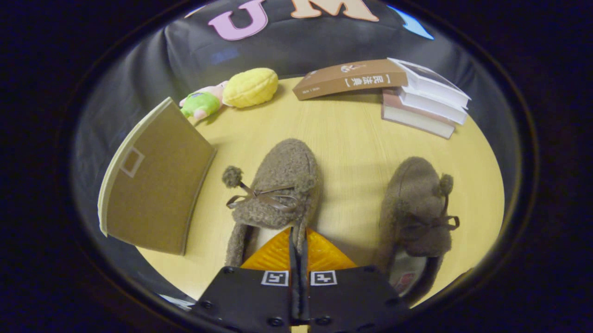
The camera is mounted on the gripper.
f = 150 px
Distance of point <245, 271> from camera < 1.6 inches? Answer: No.
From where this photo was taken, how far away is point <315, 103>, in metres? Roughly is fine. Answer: 0.33 metres.
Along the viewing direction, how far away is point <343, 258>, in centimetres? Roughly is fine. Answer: 9 centimetres.
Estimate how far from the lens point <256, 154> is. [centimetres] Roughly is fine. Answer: 28 centimetres.
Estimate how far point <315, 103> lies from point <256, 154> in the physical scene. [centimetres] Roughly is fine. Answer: 20 centimetres.
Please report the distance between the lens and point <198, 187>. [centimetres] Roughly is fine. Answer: 25 centimetres.
